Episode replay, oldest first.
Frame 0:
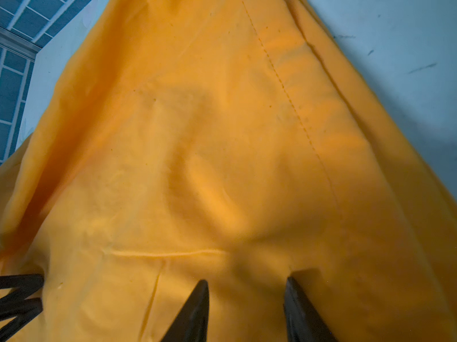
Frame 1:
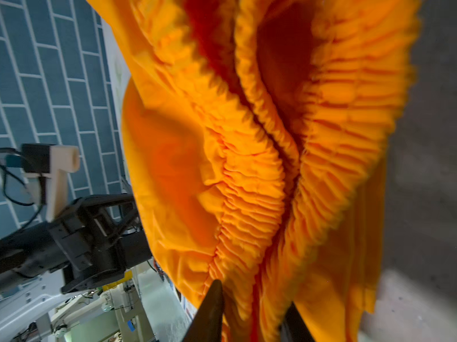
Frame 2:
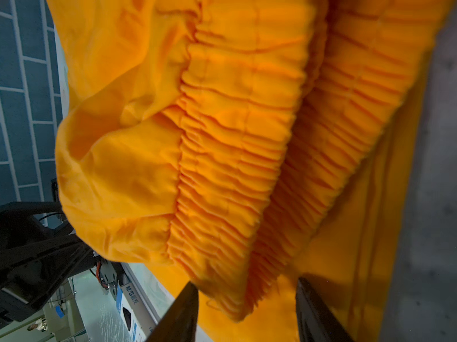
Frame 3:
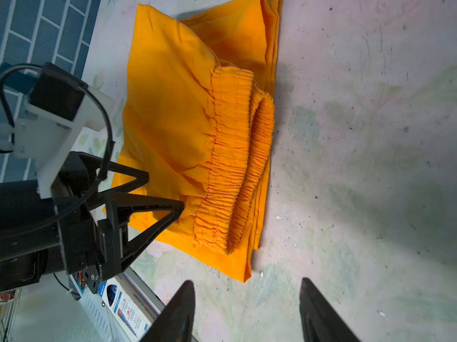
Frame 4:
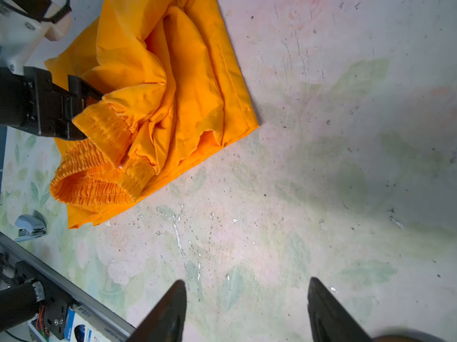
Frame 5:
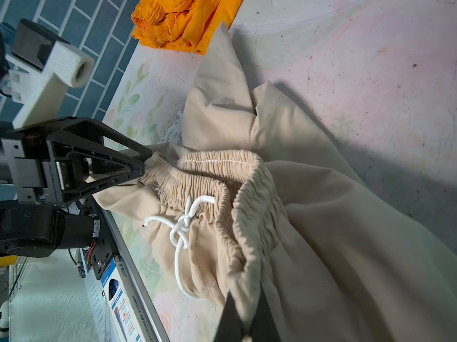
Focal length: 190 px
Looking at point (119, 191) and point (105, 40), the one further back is point (105, 40).
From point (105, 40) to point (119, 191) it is 49.5 centimeters.
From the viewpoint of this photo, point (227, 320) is 6.7 centimeters away.
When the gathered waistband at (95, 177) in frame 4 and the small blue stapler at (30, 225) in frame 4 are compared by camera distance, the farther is the small blue stapler.
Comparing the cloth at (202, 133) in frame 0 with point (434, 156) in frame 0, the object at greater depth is the cloth at (202, 133) in frame 0.
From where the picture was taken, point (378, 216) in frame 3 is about 15.7 centimeters away.
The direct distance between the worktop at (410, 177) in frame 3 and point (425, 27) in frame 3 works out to 12.1 centimeters.
